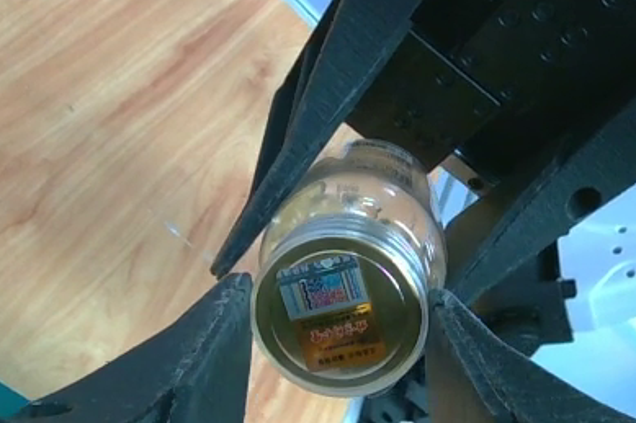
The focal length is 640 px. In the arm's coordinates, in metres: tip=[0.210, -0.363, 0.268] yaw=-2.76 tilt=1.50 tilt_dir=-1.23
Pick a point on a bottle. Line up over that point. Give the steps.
Bottle: at (353, 250)
Spot straight below the gripper: (340, 295)
Error right in the picture ≈ -0.009 m (measured parallel to the ground, though from here the point appears right of the landing spot)
Error up in the picture ≈ 0.000 m
Picture right, in the arm's axes = (cos(yaw), sin(yaw)) = (cos(-2.76), sin(-2.76)) = (-0.928, -0.372)
Picture up, in the arm's axes = (-sin(yaw), cos(yaw)) = (0.372, -0.928)
Move = error right · picture right + error up · picture up = -0.009 · (-0.928, -0.372) + 0.000 · (0.372, -0.928) = (0.008, 0.003) m
Goal = tip + move = (0.210, -0.363) + (0.008, 0.003) = (0.218, -0.360) m
Distance to move = √(0.008² + 0.003²) = 0.009 m
Already lined up (within 0.02 m)? 0.009 < 0.02, so yes
